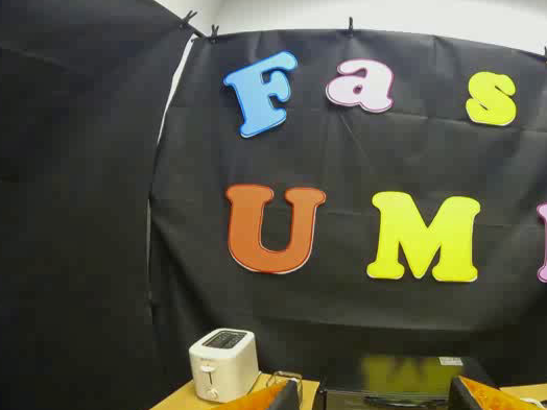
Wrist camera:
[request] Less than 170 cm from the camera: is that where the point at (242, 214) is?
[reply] Yes.
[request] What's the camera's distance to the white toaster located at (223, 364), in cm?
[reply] Roughly 63.3 cm.
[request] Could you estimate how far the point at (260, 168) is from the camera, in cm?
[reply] Roughly 103.3 cm.
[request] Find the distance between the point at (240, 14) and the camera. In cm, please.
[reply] Roughly 125.0 cm.
